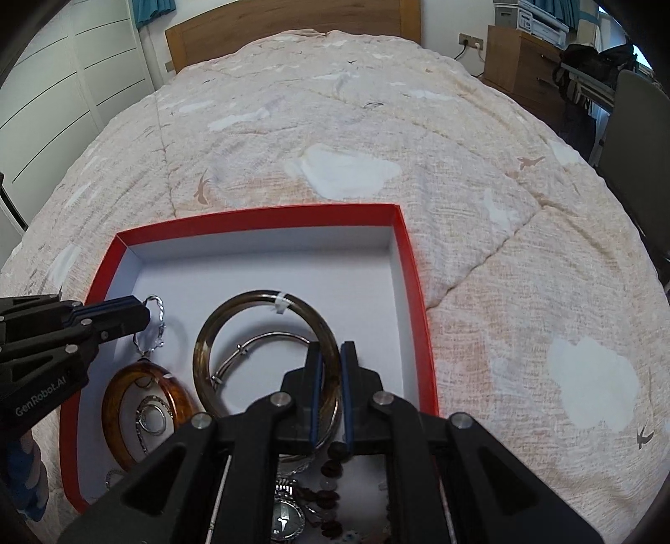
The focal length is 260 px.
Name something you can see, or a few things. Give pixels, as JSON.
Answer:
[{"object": "dark brown bangle", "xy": [251, 301]}, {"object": "wooden headboard", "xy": [284, 25]}, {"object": "thin silver bangle", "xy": [278, 334]}, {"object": "wooden cabinet", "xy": [519, 62]}, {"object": "amber bangle", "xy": [111, 414]}]

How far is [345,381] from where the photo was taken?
8.8 centimetres

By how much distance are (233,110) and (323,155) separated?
0.304m

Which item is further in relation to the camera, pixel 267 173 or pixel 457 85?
pixel 457 85

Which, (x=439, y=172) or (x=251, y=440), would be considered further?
(x=439, y=172)

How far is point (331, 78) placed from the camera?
0.467 m

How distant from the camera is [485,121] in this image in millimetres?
275

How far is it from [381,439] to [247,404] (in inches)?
3.16

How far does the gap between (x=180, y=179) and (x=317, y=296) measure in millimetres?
220

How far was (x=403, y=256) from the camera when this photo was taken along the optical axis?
0.126 metres

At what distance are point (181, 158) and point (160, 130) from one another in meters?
0.258

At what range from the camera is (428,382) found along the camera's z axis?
0.089 meters

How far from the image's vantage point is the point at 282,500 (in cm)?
8.5

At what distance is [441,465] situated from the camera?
0.057 m

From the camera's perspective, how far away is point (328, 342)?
111mm

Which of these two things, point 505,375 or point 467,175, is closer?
point 505,375

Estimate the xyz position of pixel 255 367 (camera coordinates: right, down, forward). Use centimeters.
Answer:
(-3.9, 4.4, 12.5)

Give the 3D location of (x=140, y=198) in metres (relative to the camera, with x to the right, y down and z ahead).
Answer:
(-0.220, -0.096, 0.227)
